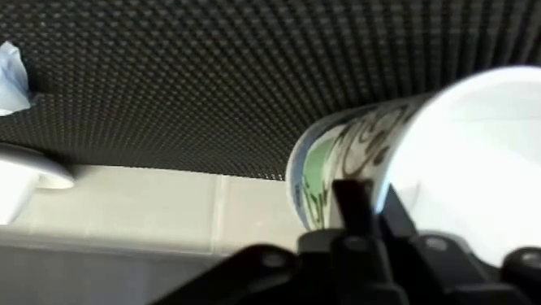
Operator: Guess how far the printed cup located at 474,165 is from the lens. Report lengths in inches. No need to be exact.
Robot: 8
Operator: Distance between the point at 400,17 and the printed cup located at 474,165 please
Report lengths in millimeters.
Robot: 71
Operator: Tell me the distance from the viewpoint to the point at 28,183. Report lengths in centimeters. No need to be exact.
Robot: 45
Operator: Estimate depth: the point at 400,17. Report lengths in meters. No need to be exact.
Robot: 0.17
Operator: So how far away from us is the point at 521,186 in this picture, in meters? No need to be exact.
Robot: 0.21
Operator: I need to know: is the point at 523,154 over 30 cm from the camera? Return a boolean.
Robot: false
